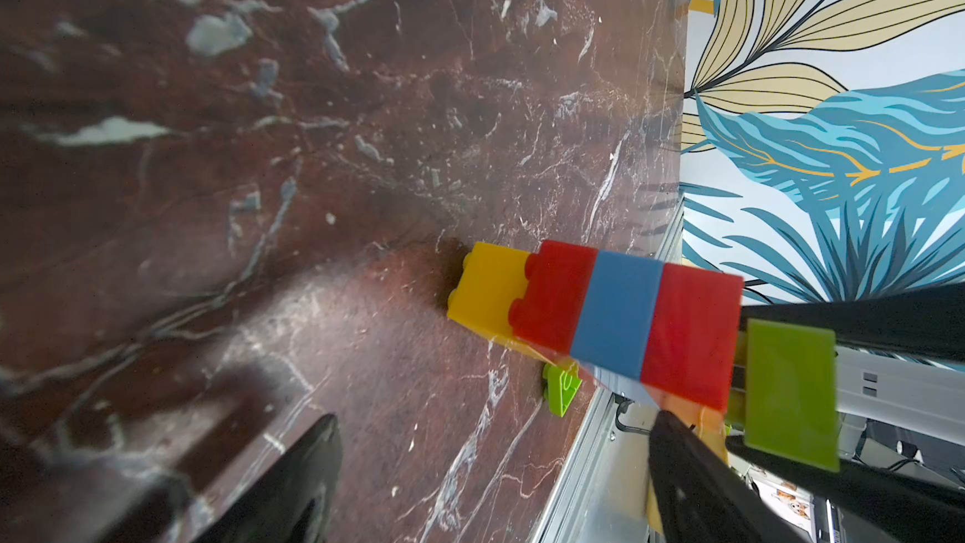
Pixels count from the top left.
**Question:** If the arm drove the camera straight at either of the red toy block at (687, 366) or the small yellow plastic brick at (494, 267) at the same speed, which would leave more time to stop before impact?
Options: the red toy block | the small yellow plastic brick
**Answer:** the small yellow plastic brick

**Question:** Scanning the image from right to left, is the red toy block at (687, 366) passed before the small yellow plastic brick at (494, 267)?
Options: no | yes
**Answer:** yes

**Question:** Measuring in pixels up from the bottom edge of the photo, is the marble at (287, 86) at a lesser height than the red toy block at (687, 366)?
Options: yes | no
**Answer:** no

**Question:** After turning the picture upside down, would the small yellow plastic brick at (494, 267) end up nearer the top edge than the marble at (287, 86)?
Options: no | yes
**Answer:** yes

**Question:** Which way, left or right, should the red toy block at (687, 366) be pushed, as seen from the camera, to bring it to the middle of the picture?
Options: left | right
**Answer:** left

**Question:** After an up-down flip of the picture, where would the marble at (287, 86) sit relative to the small yellow plastic brick at (494, 267): left or right?
Options: right | left
**Answer:** left

